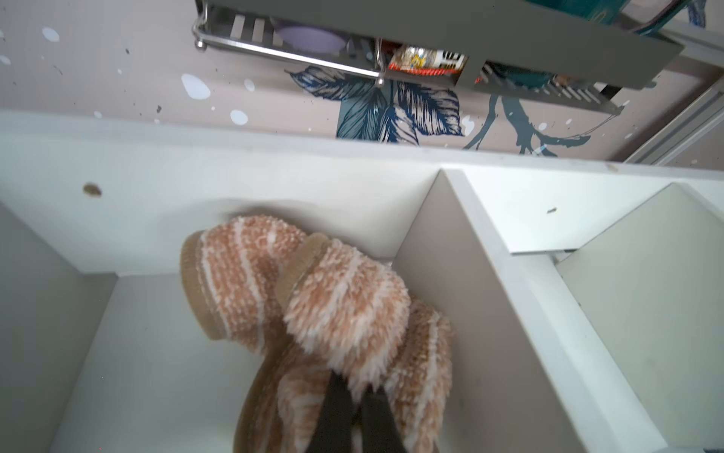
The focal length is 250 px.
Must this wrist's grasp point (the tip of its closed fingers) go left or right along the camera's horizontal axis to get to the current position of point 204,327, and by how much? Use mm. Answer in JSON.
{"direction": "left", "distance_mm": 61}

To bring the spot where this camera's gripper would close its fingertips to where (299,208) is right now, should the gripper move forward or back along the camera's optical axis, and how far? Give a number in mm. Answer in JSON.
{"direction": "forward", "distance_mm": 34}

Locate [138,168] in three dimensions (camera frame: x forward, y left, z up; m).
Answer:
(0.100, 0.086, 0.019)

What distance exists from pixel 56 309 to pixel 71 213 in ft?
0.160

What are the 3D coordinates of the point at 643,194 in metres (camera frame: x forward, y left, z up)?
(0.179, -0.202, 0.018)

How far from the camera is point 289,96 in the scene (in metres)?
0.369

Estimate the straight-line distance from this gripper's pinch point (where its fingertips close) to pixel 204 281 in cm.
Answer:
6.6

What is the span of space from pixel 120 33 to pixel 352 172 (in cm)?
35.8

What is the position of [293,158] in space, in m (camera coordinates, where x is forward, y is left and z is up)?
(0.106, 0.027, 0.025)

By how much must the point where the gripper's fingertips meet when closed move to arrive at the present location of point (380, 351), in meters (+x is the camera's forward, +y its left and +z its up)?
(-0.015, -0.007, 0.012)

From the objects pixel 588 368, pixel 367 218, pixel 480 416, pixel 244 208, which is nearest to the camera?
pixel 480 416

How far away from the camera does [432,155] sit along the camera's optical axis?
0.405 ft

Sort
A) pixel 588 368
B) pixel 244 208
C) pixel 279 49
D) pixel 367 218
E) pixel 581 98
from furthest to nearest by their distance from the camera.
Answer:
pixel 581 98, pixel 588 368, pixel 279 49, pixel 367 218, pixel 244 208

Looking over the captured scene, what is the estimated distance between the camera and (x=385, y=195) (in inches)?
5.18

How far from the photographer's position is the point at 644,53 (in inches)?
8.24

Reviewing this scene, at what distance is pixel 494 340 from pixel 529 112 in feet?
1.682

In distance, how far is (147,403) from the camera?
13.0cm

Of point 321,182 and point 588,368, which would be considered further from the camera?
point 588,368

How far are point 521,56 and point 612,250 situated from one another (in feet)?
0.536

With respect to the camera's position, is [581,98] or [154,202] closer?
[154,202]

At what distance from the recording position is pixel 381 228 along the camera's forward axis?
0.497ft

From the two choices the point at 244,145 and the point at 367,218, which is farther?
the point at 367,218

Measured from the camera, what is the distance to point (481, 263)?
0.098 metres

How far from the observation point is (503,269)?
0.303ft

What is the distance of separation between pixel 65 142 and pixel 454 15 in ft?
0.675

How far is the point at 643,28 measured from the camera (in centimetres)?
20.0

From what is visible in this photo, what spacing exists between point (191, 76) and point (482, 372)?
0.417m
